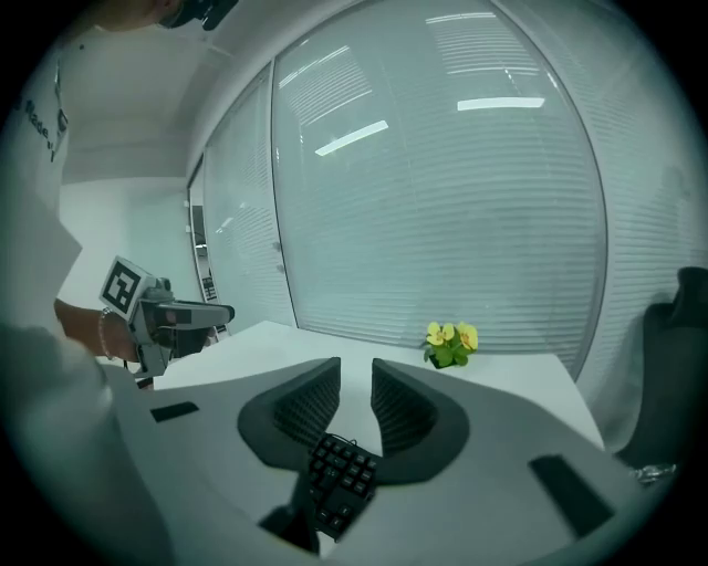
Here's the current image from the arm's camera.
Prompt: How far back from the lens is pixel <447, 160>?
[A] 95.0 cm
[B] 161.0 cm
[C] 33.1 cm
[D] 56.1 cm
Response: C

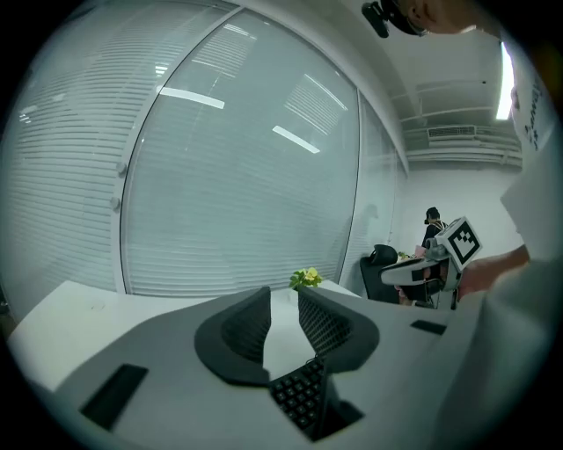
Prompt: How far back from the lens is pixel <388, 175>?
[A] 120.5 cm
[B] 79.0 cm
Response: A

